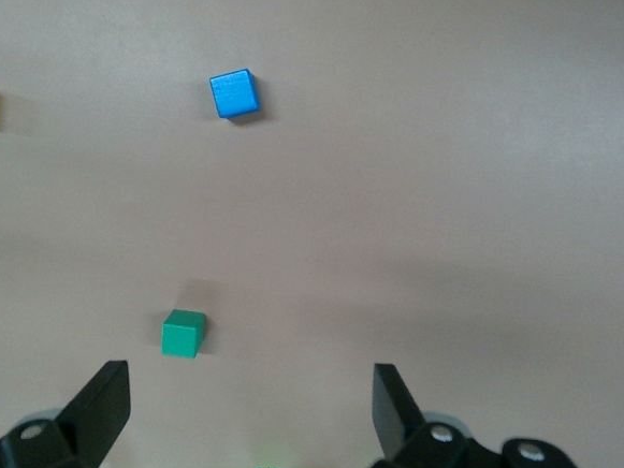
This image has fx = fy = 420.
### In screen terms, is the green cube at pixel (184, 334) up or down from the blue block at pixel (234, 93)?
down

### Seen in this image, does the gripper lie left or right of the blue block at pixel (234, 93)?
right

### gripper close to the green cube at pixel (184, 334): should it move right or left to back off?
right

